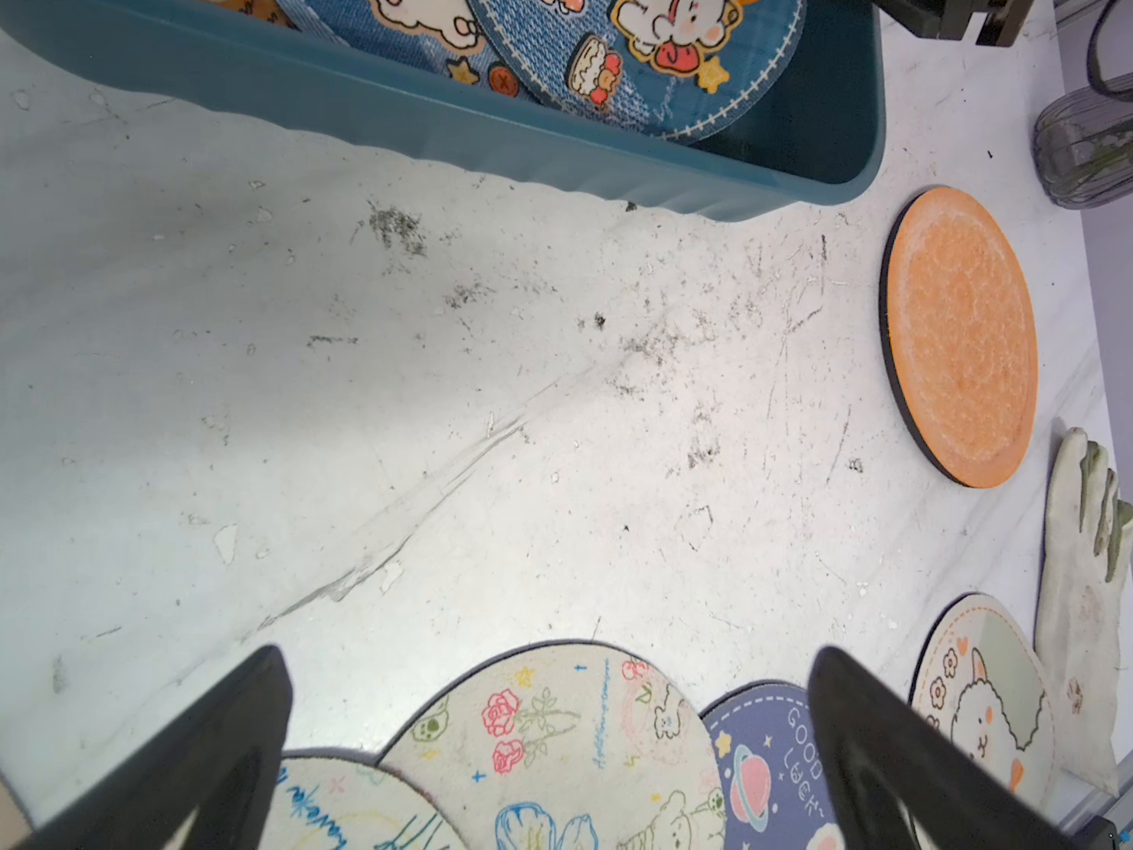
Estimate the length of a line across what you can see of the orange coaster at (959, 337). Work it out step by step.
Real span ≈ 21.1 cm
Opposite edges: (940, 187), (977, 486)
Apparent span = sqrt((977 - 940)^2 + (486 - 187)^2) = 301 px
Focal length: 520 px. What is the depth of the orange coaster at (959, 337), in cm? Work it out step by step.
Distance = focal length * real span / apparent span = 520 * 21.1 / 301 = 36.5 cm
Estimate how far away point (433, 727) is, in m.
0.191
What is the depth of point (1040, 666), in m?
0.396
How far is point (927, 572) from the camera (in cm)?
34.6
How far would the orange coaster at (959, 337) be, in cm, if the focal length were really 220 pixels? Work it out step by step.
Distance = focal length * real span / apparent span = 220 * 21.1 / 301 = 15.4 cm
